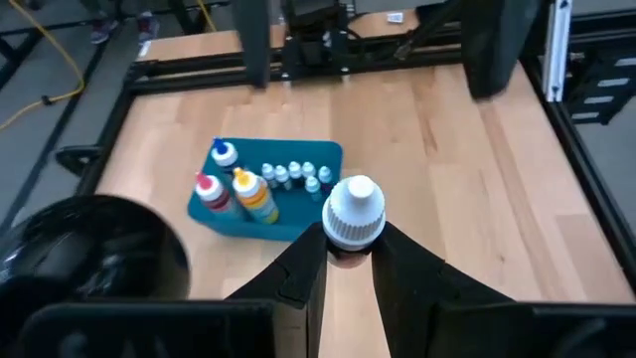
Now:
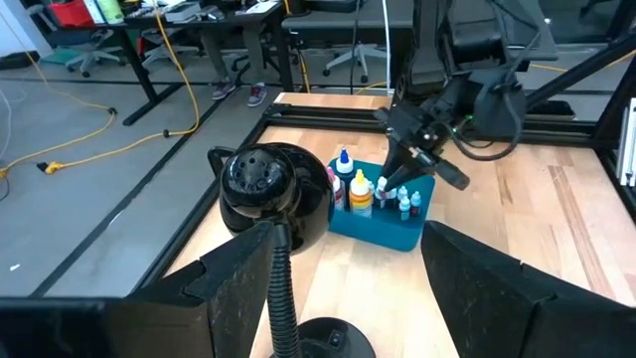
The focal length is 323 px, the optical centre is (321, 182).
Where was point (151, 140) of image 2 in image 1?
[30, 112]
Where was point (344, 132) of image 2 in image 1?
[234, 88]
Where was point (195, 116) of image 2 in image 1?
[75, 73]
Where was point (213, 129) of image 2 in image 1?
[105, 84]
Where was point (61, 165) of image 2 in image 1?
out of view
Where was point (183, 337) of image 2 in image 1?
on the gripper
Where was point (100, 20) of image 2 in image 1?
out of view
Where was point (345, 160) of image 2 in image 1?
[223, 150]
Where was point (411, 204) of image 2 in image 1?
[321, 182]
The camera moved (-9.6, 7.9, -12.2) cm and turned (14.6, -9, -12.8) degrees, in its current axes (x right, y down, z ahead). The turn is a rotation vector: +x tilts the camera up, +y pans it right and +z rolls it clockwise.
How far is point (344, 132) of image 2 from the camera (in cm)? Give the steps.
Match in image 1: (234, 88)
Lens distortion: small
With the camera's turn undone = (234, 88) rotated by (-14.6, 9, 12.8) degrees = (301, 163)
Parallax in x = 301 - 344 = -43 px
Pixels from centre = 301 - 321 = -20 px
Depth = (focal length * move right - pixels from centre * move ahead) / parallax = (323 * (-9.6) - (-20) * (-12.2)) / (-43) = (-3100.8 - 244) / (-43) = -3344.8 / (-43) = 77.8 cm
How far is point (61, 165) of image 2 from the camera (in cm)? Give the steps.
Match in image 1: out of view, so can't triangulate
Estimated depth: about 228.9 cm
